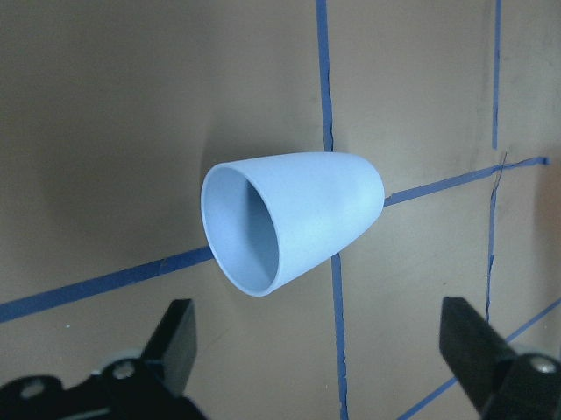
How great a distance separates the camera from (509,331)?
549 mm

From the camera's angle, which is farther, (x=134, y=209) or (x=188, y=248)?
(x=188, y=248)

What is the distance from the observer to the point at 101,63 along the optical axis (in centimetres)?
21.9

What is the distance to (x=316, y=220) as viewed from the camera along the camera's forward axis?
0.225 meters

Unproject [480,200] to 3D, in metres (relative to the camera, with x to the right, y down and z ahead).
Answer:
(0.215, -0.009, 0.457)

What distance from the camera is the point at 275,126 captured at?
11.34 inches

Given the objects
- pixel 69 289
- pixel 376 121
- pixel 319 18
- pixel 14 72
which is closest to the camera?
pixel 14 72

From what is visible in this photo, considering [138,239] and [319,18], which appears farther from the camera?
[319,18]

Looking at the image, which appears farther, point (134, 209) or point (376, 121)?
point (376, 121)

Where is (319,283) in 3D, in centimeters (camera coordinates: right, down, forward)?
(2.6, 6.2, 33.4)

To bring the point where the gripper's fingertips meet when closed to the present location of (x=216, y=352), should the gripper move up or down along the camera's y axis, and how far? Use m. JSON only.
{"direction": "down", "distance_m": 0.062}

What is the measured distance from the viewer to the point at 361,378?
38.3 cm

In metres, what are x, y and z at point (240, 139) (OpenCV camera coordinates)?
(-0.031, -0.046, 0.274)

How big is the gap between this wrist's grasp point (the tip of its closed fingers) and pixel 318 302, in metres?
0.182

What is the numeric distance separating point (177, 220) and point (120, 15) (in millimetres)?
120

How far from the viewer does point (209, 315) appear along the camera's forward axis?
0.280 metres

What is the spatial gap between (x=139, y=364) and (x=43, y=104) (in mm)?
162

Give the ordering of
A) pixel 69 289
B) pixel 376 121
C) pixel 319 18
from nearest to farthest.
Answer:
pixel 69 289 → pixel 319 18 → pixel 376 121

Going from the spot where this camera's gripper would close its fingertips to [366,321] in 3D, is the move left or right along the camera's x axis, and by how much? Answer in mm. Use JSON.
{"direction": "right", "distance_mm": 61}

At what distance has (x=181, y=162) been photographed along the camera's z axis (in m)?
0.253

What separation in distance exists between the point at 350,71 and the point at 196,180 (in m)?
0.151

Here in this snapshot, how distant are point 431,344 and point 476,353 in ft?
1.175

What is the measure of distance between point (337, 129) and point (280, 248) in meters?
0.147

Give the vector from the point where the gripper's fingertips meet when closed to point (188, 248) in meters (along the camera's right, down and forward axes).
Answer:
(-0.075, -0.013, 0.105)

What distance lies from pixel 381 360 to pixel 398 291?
2.72 inches

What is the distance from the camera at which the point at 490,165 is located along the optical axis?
0.458m

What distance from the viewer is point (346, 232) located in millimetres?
250
